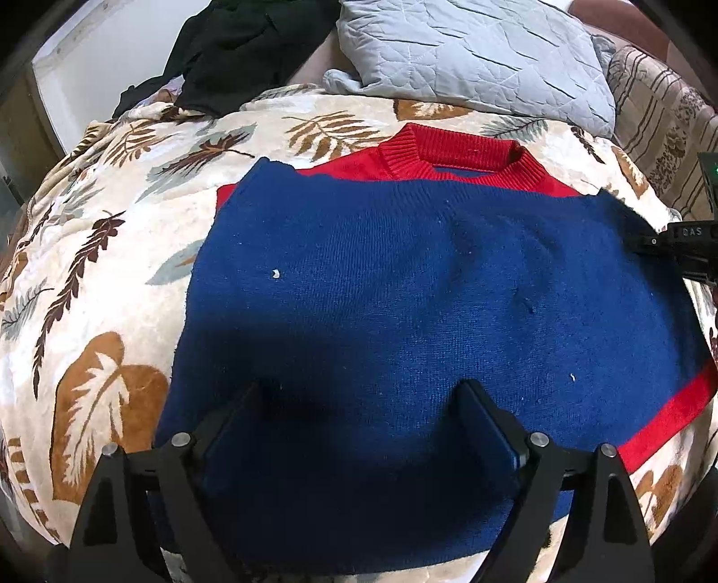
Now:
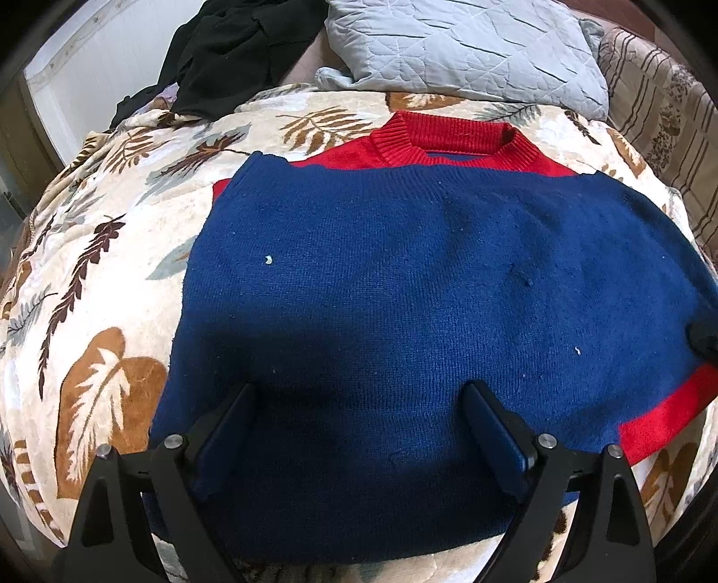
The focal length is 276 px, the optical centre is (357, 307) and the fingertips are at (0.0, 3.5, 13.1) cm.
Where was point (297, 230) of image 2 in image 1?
[305, 245]
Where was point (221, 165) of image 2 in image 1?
[225, 166]
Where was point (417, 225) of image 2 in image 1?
[424, 246]
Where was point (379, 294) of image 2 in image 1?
[386, 316]
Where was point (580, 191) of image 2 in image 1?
[584, 216]
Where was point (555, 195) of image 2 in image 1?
[559, 220]
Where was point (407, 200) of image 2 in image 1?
[414, 219]
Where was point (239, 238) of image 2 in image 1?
[245, 249]
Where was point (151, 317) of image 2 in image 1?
[151, 324]
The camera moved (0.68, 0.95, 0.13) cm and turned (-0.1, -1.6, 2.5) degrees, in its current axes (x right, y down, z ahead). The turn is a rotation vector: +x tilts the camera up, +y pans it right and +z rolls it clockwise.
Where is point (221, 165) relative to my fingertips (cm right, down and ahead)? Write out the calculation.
In image 1: (225, 166)
Lens distortion: too large to triangulate
Depth by eye ≈ 22.6 cm
Right of the camera ≈ -13.7 cm
Down from the camera ≈ -14.4 cm
From the fingertips = (right, down, depth) − fingertips = (-13.7, -14.4, 22.6) − (0.0, 3.5, 13.1) = (-13.7, -17.9, 9.5) cm
Between the fingers? no
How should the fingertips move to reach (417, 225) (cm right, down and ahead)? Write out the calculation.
In image 1: (424, 246)
Lens distortion: too large to triangulate
Depth by eye ≈ 13.7 cm
Right of the camera ≈ 3.1 cm
Down from the camera ≈ -4.3 cm
From the fingertips = (right, down, depth) − fingertips = (3.1, -4.3, 13.7) − (0.0, 3.5, 13.1) = (3.1, -7.8, 0.6) cm
Between the fingers? no
